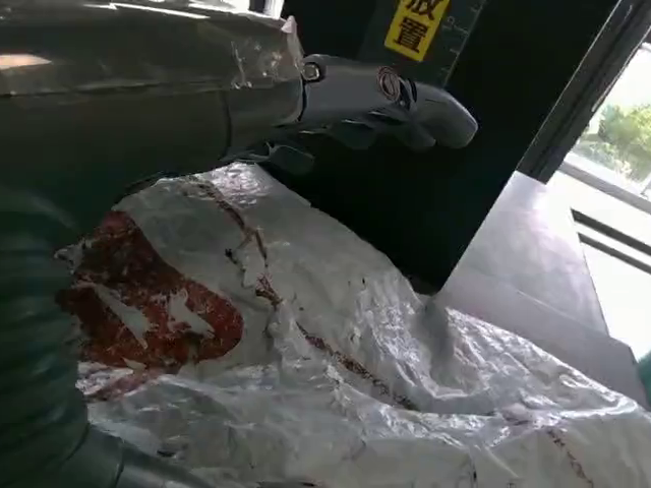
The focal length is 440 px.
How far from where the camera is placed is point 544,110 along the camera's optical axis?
229 mm

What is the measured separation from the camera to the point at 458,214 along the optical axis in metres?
0.270

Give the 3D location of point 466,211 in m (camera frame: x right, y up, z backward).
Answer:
(0.089, 0.020, -0.268)

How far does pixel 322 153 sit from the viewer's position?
10.95 inches

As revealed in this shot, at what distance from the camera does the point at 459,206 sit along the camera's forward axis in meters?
0.268

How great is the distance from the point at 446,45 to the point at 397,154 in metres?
0.066

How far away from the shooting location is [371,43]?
236 mm

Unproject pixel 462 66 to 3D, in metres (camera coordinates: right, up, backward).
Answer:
(0.073, 0.095, -0.227)

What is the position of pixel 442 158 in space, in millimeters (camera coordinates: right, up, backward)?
(70, 51, -254)

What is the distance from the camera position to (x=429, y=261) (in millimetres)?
294

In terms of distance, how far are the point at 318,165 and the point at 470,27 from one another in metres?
0.119

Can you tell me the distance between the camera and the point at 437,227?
0.279 m

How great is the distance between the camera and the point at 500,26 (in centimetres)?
21.2

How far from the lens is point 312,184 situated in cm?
29.1
